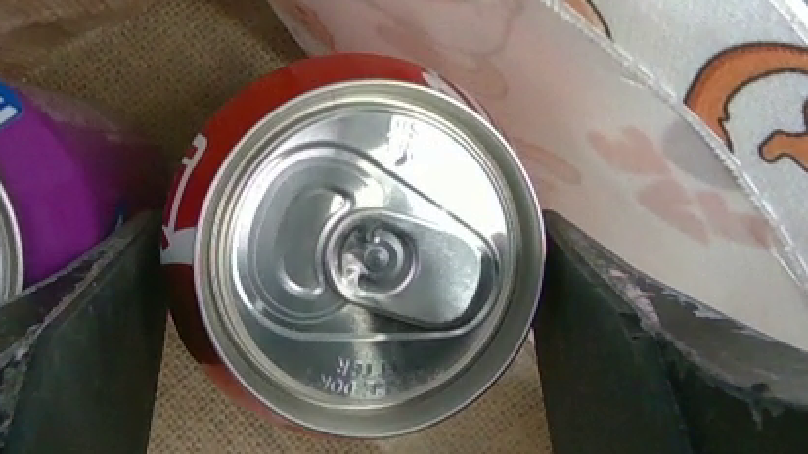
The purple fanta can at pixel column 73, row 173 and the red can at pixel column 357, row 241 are 2 in apart.
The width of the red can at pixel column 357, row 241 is 2 in.
